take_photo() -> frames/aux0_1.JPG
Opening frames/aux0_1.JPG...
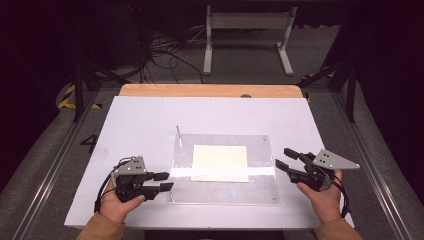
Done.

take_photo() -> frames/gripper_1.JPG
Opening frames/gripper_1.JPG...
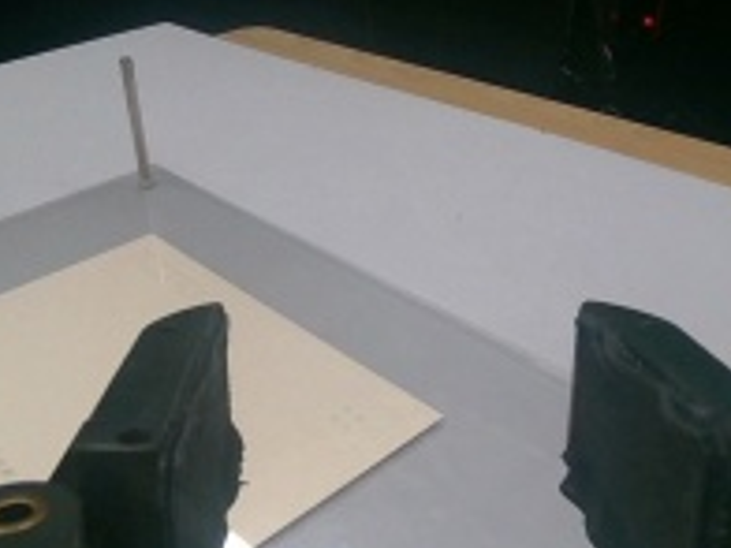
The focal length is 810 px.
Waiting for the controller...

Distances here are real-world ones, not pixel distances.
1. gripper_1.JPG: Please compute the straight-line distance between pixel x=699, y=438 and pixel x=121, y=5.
about 114.1 cm
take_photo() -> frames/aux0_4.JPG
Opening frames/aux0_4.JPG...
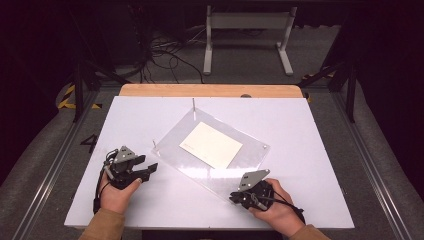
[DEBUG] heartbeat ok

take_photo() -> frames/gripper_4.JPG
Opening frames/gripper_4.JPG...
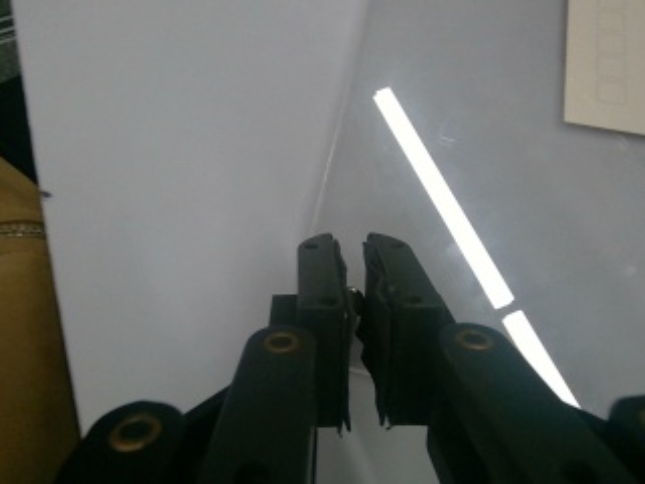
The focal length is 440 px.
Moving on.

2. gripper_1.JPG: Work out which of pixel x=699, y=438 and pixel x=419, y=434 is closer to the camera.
pixel x=699, y=438
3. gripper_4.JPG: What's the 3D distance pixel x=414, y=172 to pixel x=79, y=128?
about 11.5 cm
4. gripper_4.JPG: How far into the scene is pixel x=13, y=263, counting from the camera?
about 17.1 cm
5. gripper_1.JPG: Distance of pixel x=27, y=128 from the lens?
about 51.4 cm
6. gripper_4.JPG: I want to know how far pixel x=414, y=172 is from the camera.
about 14.1 cm
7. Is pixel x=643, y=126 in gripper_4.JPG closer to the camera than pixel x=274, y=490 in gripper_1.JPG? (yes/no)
yes
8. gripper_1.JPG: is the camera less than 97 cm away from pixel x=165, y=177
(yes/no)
yes
